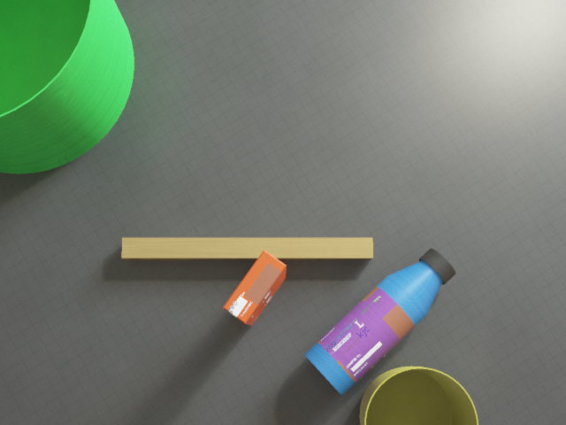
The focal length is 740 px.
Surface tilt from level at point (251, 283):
0°
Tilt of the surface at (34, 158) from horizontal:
90°
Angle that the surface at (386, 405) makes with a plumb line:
90°
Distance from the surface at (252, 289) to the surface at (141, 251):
14.7 cm
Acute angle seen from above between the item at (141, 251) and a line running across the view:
0°
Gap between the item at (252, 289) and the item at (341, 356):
5.0 cm
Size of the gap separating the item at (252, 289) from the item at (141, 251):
0.4 cm
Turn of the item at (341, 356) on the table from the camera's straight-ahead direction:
47°
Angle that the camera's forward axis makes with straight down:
9°
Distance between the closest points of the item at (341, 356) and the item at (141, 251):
1.9 cm
